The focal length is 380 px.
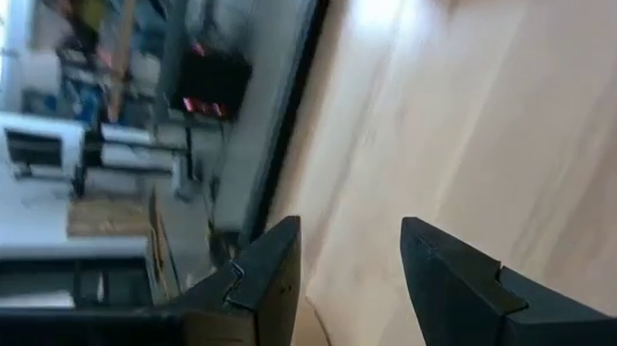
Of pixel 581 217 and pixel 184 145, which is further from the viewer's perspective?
pixel 184 145

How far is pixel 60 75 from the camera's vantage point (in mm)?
2607

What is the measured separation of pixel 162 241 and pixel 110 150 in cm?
130.8

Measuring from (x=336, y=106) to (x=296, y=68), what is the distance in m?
0.07

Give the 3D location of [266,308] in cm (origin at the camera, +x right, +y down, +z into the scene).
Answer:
(-0.8, 2.4, 6.7)

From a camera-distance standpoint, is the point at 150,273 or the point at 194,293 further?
the point at 150,273

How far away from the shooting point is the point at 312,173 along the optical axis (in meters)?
0.34

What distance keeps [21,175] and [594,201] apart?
146.38 inches

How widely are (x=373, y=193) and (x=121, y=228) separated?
14.822 ft

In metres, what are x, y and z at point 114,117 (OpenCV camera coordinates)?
(-1.407, -0.408, 2.741)

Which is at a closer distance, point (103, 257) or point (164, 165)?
point (164, 165)

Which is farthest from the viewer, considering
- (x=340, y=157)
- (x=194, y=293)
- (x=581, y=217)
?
(x=340, y=157)

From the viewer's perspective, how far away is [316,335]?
0.29 m

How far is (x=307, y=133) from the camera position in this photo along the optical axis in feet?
1.14

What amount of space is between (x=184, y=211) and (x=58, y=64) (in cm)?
168.9

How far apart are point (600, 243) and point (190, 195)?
366.8 centimetres

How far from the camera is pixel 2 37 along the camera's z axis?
9.756 feet

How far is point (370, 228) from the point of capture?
0.866 feet

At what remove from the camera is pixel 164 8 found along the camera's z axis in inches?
104.49

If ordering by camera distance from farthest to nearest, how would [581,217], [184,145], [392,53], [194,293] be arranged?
[184,145], [392,53], [581,217], [194,293]

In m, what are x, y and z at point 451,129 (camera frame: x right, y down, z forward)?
(0.082, -0.025, 0.213)

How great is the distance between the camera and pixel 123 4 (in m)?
2.41

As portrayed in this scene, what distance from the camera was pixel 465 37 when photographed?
0.692 ft
